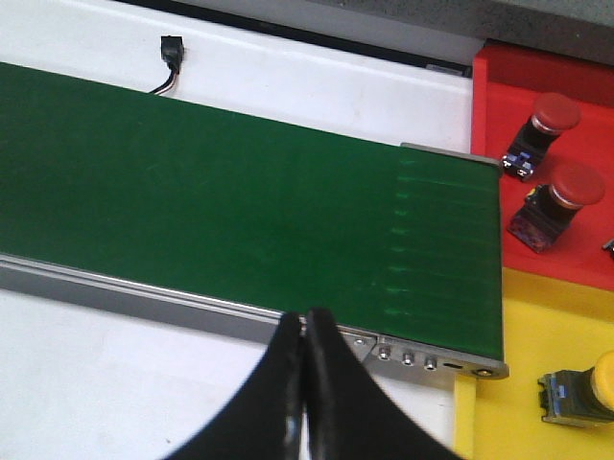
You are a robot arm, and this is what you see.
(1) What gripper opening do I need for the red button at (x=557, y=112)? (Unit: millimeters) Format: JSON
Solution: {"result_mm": 36}
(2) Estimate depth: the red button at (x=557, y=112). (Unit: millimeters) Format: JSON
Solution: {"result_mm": 379}
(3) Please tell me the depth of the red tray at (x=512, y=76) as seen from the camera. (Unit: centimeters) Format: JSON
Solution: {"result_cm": 48.7}
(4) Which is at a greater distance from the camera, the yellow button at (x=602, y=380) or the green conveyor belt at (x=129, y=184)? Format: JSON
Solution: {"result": "green conveyor belt"}
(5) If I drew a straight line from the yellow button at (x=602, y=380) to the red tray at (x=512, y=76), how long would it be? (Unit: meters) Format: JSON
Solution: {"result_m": 0.324}
